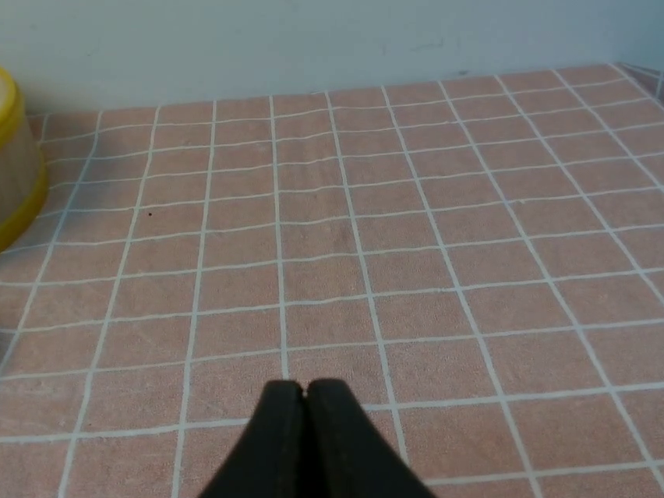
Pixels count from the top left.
what is the distance from camera to the spot at pixel (x=97, y=187) minus the distance to the spot at pixel (x=470, y=443)
Answer:
7.7 in
The spot at pixel (x=470, y=443) from the spot at pixel (x=371, y=21), distance?
Answer:
15.2 in
Between the spot at pixel (x=97, y=187) and the spot at pixel (x=651, y=282), what's the distance?
Answer:
14.0 in
Depth-wise, which is further back, the spot at pixel (x=371, y=21) or the spot at pixel (x=128, y=365)?
Answer:
The spot at pixel (x=371, y=21)
Estimate how far from the lens the spot at pixel (x=660, y=377) is.
Answer:
12.8 in
Pick the nearer of the spot at pixel (x=651, y=282) and the spot at pixel (x=423, y=394).
Answer:
The spot at pixel (x=423, y=394)
How far does the spot at pixel (x=660, y=377) sit from the spot at pixel (x=128, y=365)?
Answer:
9.7 in
